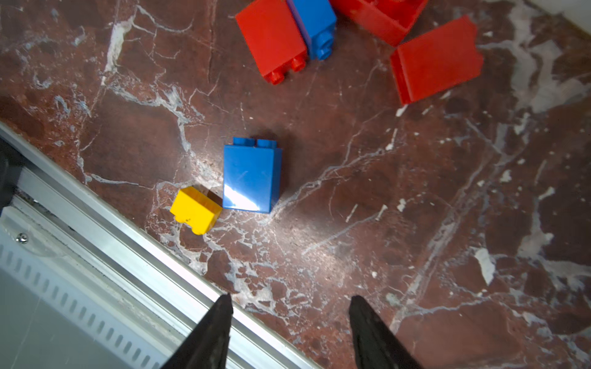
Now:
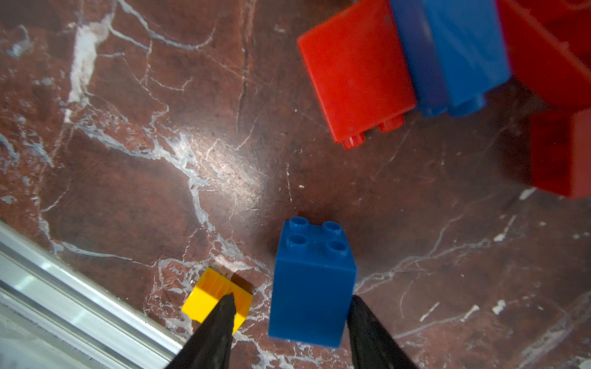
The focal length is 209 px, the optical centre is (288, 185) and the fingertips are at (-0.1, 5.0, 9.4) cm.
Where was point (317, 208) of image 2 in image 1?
[262, 133]
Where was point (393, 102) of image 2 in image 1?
[292, 48]
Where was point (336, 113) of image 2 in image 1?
[260, 57]
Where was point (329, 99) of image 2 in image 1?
[255, 48]
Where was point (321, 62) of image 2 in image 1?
[248, 26]
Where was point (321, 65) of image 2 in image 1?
[249, 28]
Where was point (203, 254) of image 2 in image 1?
[188, 176]
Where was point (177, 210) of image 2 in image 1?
[170, 142]
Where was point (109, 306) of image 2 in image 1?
[120, 225]
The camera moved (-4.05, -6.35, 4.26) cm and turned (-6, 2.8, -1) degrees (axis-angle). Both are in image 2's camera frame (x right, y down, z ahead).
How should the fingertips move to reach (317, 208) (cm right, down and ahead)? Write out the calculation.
Same point in image 1: (262, 133)
Lens distortion: small
Without the rotation = (262, 133) rotated by (6, -2.8, 1) degrees = (252, 108)
Shift in y = 108 - 208 = -100 px
Pixels from centre = 108 - 185 = -77 px
Depth = (focal length * move down - pixels from centre * move ahead) / shift = (209 * (-6.35) - (-77) * 4.26) / (-100) = (-1327.15 - (-328.02)) / (-100) = -999.13 / (-100) = 10.0 cm
Right of the camera = (x - centre x) * depth / focal length = (317 - 288) * 10.0 / 209 = 1.4 cm
Down from the camera = (y - centre y) * depth / focal length = (208 - 185) * 10.0 / 209 = 1.1 cm
From the fingertips = (right, down, depth) - fingertips = (1.4, 1.1, 10.0) - (-0.1, 5.0, 9.4) = (1.5, -3.9, 0.6) cm
Between the fingers? no
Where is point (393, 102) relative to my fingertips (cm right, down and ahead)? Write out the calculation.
Same point in image 1: (292, 48)
Lens distortion: small
Without the rotation = (292, 48) rotated by (6, -2.8, 1) degrees = (284, 14)
Shift in x = 284 - 393 = -109 px
Pixels from centre = 284 - 288 = -4 px
Depth = (focal length * move right - pixels from centre * move ahead) / shift = (209 * (-4.05) - (-4) * 4.26) / (-109) = (-846.45 - (-17.04)) / (-109) = -829.41 / (-109) = 7.6 cm
Right of the camera ≈ 3.9 cm
Down from the camera ≈ -2.8 cm
From the fingertips = (right, down, depth) - fingertips = (3.9, -2.8, 7.6) - (-0.1, 5.0, 9.4) = (4.0, -7.8, -1.8) cm
Between the fingers? no
